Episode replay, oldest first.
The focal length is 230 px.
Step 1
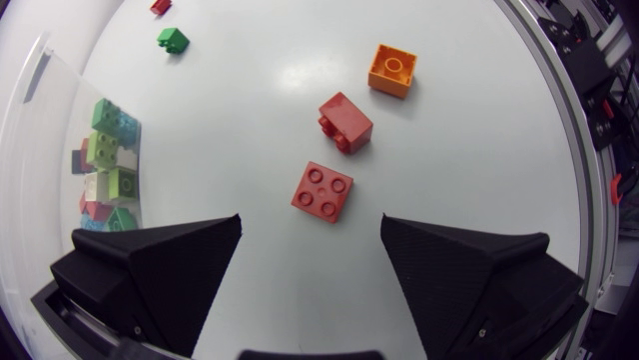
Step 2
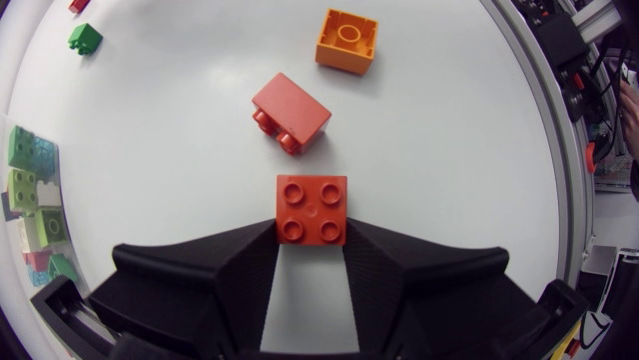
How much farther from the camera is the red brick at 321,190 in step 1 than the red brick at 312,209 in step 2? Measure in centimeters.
4.2

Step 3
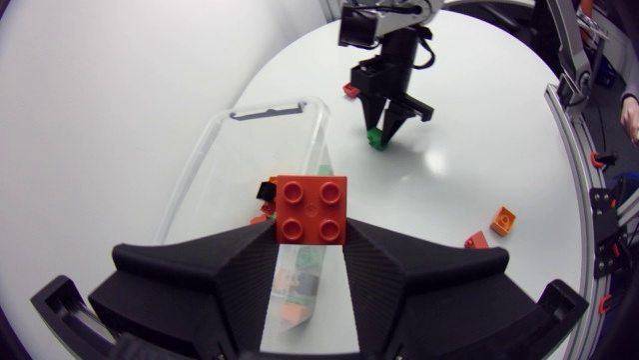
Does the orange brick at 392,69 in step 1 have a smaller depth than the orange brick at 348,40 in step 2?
no

